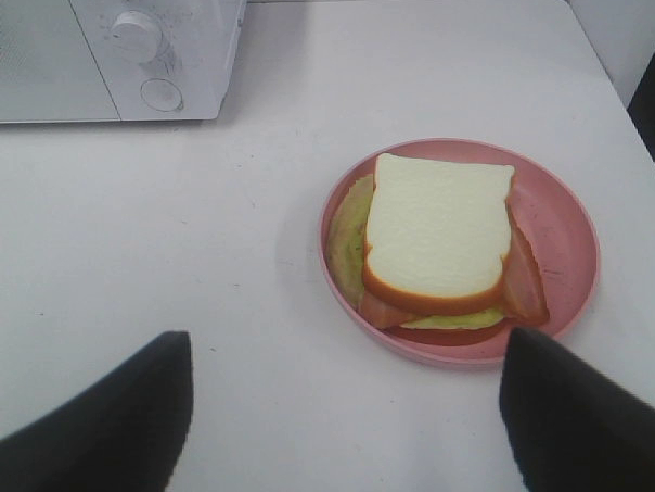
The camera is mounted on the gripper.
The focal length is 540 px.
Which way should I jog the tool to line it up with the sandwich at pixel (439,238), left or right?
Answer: Right.
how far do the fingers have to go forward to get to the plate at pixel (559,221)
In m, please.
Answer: 0.304 m.
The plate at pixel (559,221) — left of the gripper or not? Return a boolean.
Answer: False
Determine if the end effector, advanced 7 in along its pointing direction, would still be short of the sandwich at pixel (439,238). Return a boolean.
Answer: True
